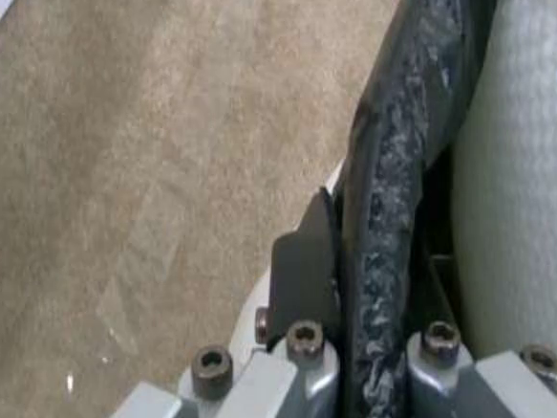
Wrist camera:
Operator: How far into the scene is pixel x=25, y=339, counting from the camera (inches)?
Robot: 16.9in
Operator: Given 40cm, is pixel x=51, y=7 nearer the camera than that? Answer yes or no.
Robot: no
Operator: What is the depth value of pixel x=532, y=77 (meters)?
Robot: 0.131m
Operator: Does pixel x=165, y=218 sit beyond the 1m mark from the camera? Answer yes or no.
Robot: no
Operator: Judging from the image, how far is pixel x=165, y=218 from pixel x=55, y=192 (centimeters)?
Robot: 10.9cm
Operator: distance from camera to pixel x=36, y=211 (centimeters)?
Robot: 46.8cm
